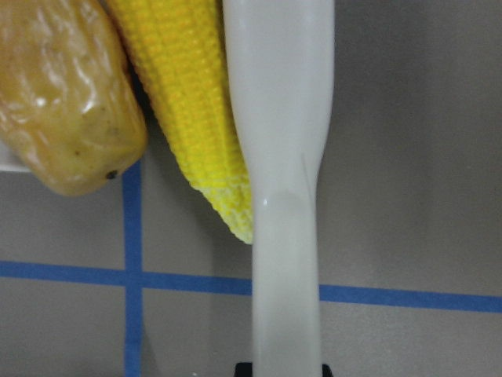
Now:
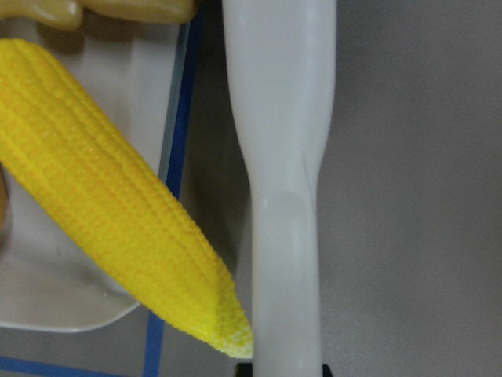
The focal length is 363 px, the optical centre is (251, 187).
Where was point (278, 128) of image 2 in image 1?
moved
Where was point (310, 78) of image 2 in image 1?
moved
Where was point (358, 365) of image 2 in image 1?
[371, 227]
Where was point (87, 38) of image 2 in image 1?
out of view
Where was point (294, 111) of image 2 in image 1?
moved
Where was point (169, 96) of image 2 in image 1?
out of view
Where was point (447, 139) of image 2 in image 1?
out of view
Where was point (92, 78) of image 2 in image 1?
out of view
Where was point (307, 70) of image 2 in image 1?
moved
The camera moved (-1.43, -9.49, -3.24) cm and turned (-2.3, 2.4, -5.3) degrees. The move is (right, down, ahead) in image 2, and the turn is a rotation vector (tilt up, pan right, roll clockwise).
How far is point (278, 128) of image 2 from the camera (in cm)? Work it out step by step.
In image 1: it moved, so can't triangulate
Estimated depth ≈ 11.8 cm
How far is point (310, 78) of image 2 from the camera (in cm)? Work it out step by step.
In image 1: it moved, so can't triangulate
Estimated depth ≈ 11.8 cm
